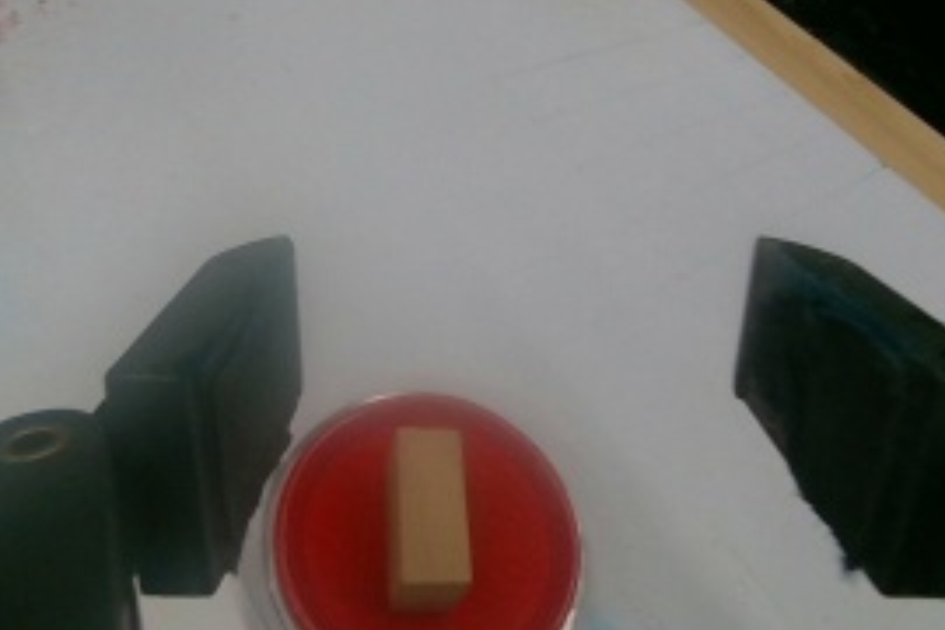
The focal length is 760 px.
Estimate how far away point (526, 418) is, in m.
0.230
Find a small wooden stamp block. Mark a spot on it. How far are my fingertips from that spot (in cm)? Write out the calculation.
Where the fingertips would meet: pixel (520, 313), depth ≈ 11.2 cm
Small wooden stamp block: pixel (428, 519), depth ≈ 16.2 cm
Forward = object depth - fingertip depth = 16.2 - 11.2 = 5.0 cm
Right of the fingertips ≈ -1.6 cm
Down from the fingertips ≈ 4.7 cm
Distance = √(forward² + right² + down²) = √(5.0² + (-1.6)² + 4.7²) = 7.0 cm
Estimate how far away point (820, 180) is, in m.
0.342
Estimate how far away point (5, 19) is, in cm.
28.8
